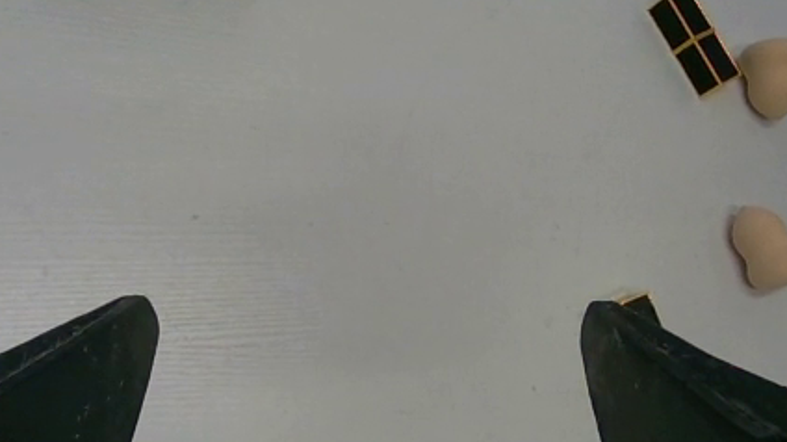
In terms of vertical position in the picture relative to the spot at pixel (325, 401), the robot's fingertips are further up.
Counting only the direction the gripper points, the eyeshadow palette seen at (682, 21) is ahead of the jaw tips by 336 mm.
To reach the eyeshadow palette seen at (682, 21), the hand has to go right.
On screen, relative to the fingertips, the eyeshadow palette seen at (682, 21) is higher.
